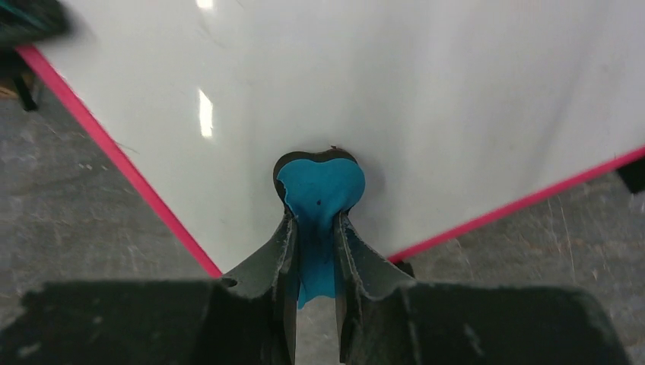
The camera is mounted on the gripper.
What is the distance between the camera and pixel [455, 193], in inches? Roughly 6.4 inches
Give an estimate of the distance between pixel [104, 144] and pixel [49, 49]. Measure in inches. Roughly 1.4 inches
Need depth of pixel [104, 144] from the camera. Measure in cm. Roughly 12.7 centimeters
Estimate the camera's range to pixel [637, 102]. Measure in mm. Roughly 154 millimeters
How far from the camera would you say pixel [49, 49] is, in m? Roughly 0.110 meters
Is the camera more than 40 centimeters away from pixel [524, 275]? No
